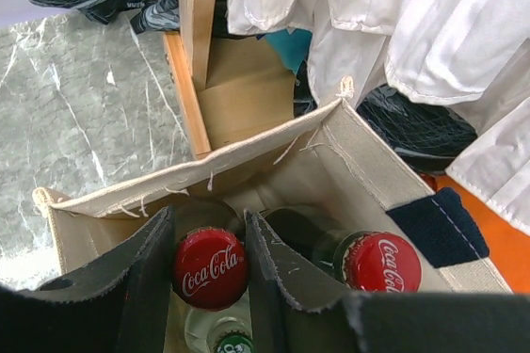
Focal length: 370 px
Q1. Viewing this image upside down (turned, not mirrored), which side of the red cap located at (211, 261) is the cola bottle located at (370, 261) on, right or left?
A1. left

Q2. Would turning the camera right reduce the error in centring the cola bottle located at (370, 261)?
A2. yes

